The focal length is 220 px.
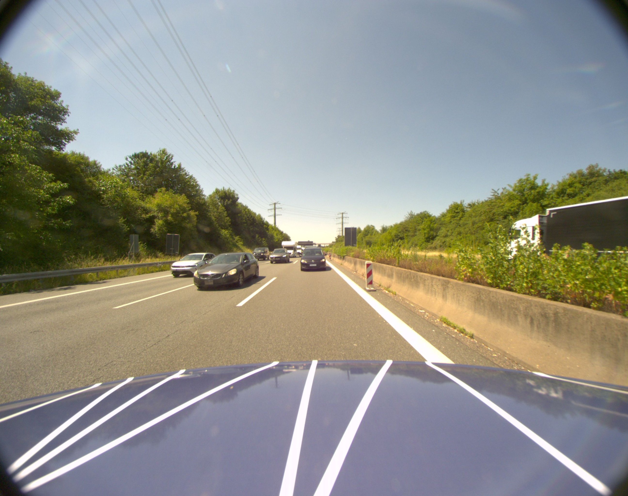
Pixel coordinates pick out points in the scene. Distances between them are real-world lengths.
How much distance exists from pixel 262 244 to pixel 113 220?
190 feet

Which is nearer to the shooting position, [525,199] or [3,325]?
[3,325]

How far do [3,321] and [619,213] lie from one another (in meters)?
23.2

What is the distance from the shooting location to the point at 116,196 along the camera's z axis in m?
22.3

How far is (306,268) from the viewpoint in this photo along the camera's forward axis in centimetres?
1462

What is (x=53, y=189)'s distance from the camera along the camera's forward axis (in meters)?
13.9

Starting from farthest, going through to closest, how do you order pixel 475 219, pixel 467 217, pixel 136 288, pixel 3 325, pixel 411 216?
pixel 411 216 > pixel 467 217 > pixel 475 219 > pixel 136 288 > pixel 3 325

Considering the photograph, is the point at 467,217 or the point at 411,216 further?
the point at 411,216

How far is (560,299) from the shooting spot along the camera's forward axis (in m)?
2.66

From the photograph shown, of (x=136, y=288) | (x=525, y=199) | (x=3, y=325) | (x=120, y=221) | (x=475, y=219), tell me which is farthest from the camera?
(x=475, y=219)

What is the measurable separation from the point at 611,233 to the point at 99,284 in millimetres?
26475

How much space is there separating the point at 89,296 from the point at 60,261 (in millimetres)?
9627

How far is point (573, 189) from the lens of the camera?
103 ft

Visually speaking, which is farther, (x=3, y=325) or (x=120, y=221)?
(x=120, y=221)

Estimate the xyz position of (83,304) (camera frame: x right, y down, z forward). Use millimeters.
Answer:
(-7809, 1803, 7437)

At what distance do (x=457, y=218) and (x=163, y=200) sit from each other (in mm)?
49223

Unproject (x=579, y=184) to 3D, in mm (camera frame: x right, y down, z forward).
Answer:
(38094, -9415, 31739)

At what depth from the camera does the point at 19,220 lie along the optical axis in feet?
36.6

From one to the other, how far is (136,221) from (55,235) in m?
8.75

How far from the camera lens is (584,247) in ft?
40.9

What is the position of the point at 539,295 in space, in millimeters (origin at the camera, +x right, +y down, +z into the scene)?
(2792, 563, 2748)

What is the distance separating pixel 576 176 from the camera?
33.5 meters

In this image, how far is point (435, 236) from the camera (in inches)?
1908
